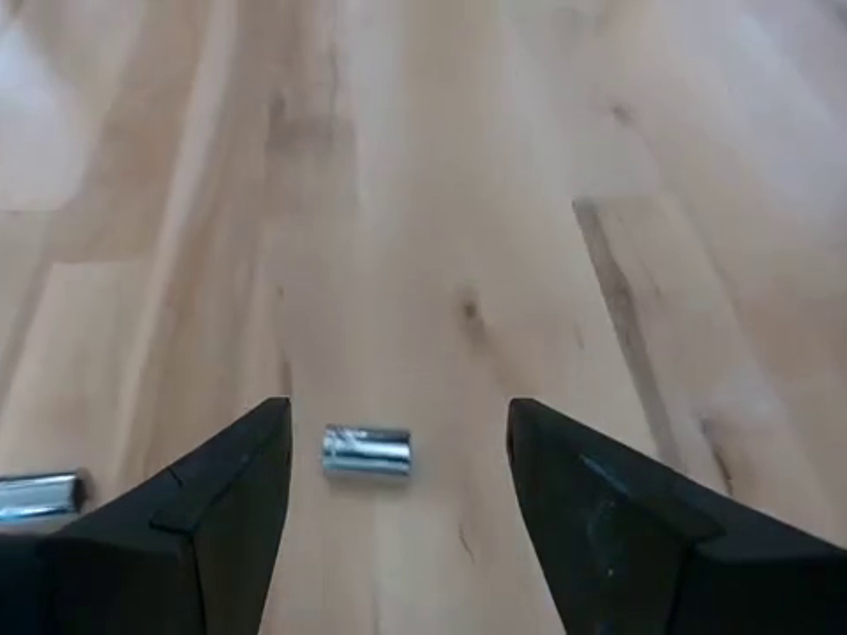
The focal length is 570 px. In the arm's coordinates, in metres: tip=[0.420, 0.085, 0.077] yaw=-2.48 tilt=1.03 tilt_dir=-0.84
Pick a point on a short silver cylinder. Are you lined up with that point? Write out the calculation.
Short silver cylinder: pixel (364, 450)
Spot straight below the gripper: (410, 540)
Error right in the picture ≈ -0.013 m
Error up in the picture ≈ 0.023 m
Picture right, in the arm's axes = (cos(yaw), sin(yaw)) = (cos(-2.48), sin(-2.48)) = (-0.789, -0.614)
Picture up, in the arm's axes = (-sin(yaw), cos(yaw)) = (0.614, -0.789)
Move = error right × picture right + error up × picture up = -0.013 × (-0.789, -0.614) + 0.023 × (0.614, -0.789) = (0.024, -0.010) m
New position = tip + move = (0.420, 0.085) + (0.024, -0.010) = (0.444, 0.075) m
Length of the move = √(0.024² + (-0.010)²) = 0.026 m
Lined up (within 0.02 m)? 0.026 ≥ 0.02, so no
